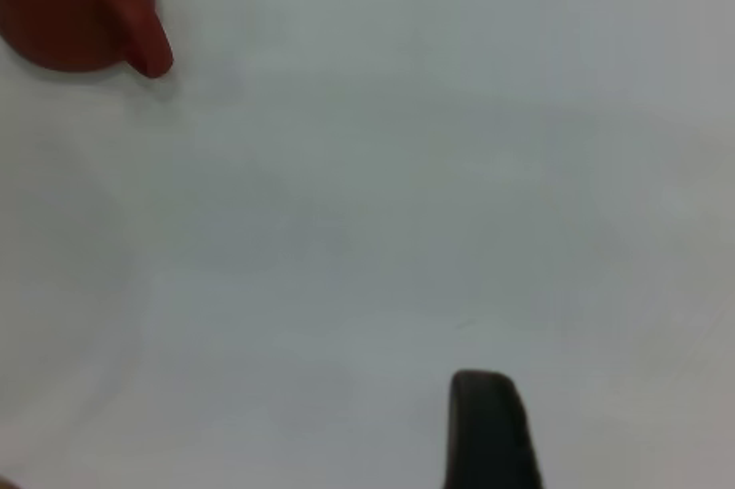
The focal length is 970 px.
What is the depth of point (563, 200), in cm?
53.3
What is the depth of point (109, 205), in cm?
52.8
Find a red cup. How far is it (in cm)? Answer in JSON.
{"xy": [79, 15], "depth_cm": 53.6}
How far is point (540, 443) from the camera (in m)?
0.468
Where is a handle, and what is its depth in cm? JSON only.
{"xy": [146, 50], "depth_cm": 54.2}
